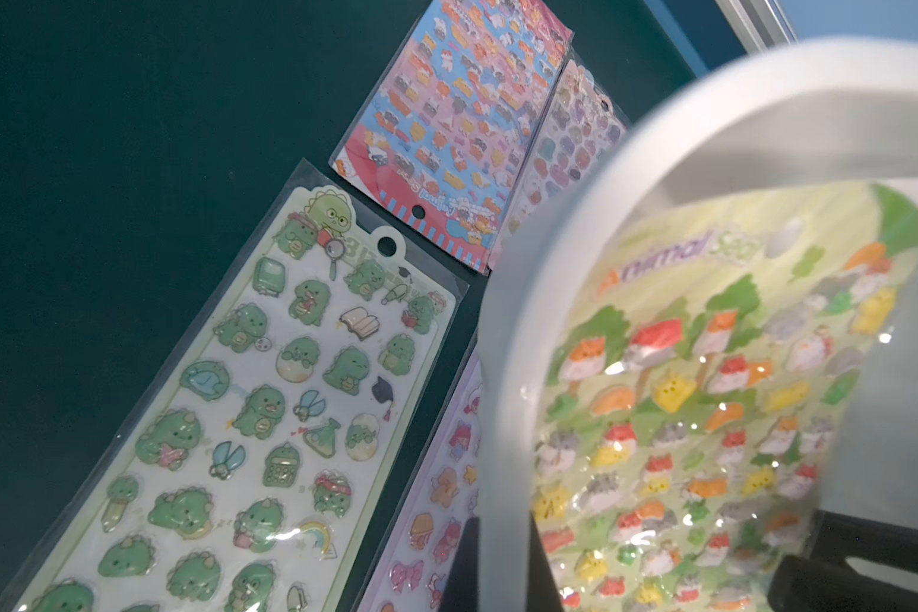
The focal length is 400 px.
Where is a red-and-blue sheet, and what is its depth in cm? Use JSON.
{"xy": [456, 113], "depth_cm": 23.6}
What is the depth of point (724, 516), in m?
0.13
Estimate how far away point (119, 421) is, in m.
0.14
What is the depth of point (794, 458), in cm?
12.5
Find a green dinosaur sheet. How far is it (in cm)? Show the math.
Pixel: (271, 403)
Endpoints: (157, 392), (364, 528)
Size in pixels = √((364 - 157)² + (528 - 392)²) = 248 px
True size ≈ 9.5 cm
Depth = focal length · true size / size in pixels = 400 · 9.5 / 248 = 15.3 cm
